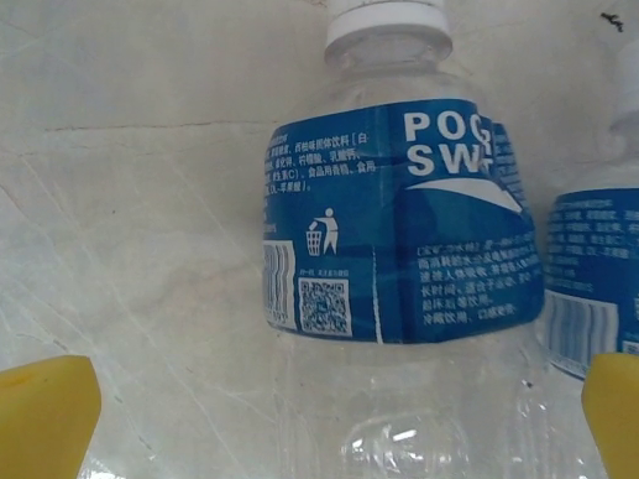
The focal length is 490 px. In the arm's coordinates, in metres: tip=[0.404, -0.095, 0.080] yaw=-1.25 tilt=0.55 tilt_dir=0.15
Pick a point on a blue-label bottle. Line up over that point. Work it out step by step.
Blue-label bottle: at (393, 220)
Where the gripper would land: (319, 327)
Offset right in the picture ≈ 0.009 m
Offset up in the picture ≈ 0.031 m
Picture right, in the arm's axes = (cos(yaw), sin(yaw)) = (cos(-1.25), sin(-1.25)) = (0.315, -0.949)
Picture up, in the arm's axes = (-sin(yaw), cos(yaw)) = (0.949, 0.315)
Move = offset right * picture right + offset up * picture up = 0.009 * (0.315, -0.949) + 0.031 * (0.949, 0.315) = (0.032, 0.001) m
New position = tip + move = (0.404, -0.095) + (0.032, 0.001) = (0.436, -0.094) m
Distance to move = sqrt(0.032^2 + 0.001^2) = 0.032 m
Lined up to begin with (within 0.02 m)? 0.032 >= 0.02, so no
